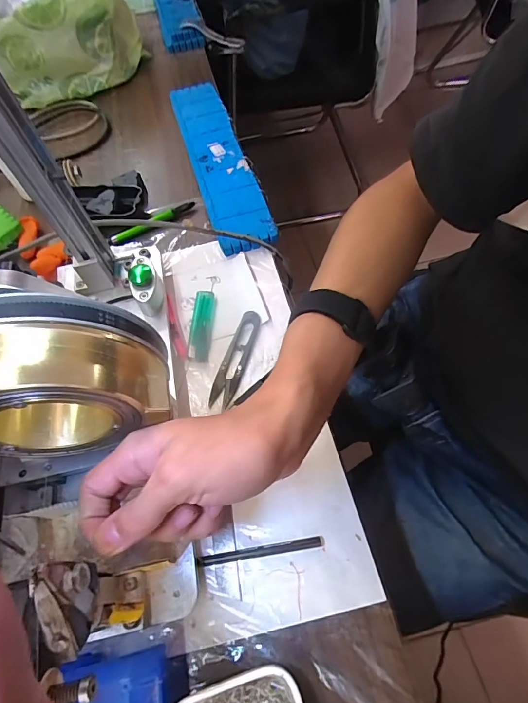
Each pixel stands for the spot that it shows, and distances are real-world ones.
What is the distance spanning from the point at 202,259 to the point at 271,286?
89mm

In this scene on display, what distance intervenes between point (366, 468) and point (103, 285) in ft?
1.247

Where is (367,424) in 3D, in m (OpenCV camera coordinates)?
(0.136, 0.096, 0.513)

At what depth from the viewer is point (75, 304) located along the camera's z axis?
0.587ft

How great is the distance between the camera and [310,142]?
1511 mm

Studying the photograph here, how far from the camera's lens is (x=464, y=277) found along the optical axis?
0.423 m

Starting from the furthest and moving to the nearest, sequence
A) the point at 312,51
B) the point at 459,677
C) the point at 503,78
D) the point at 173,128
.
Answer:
1. the point at 312,51
2. the point at 459,677
3. the point at 173,128
4. the point at 503,78

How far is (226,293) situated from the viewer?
411 millimetres

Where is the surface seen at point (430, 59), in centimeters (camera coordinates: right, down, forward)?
(62.5, -109.7, 145.4)

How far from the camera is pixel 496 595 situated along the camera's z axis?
1.325ft

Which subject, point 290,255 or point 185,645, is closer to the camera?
point 185,645

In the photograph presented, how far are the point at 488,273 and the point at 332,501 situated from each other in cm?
26.6

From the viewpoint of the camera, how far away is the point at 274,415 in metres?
0.204

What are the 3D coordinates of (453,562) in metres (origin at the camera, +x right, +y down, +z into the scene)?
(0.182, 0.204, 0.380)

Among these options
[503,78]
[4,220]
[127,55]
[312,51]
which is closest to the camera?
[503,78]

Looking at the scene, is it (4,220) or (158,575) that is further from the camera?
(4,220)

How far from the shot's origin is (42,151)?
0.985 ft

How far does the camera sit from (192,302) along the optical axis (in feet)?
1.364

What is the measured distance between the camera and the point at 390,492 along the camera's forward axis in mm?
445

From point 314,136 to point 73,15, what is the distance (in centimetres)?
112.5

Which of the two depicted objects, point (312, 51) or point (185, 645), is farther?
point (312, 51)

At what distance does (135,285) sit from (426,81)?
5.598 feet

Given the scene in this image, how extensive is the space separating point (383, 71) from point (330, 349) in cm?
102.1
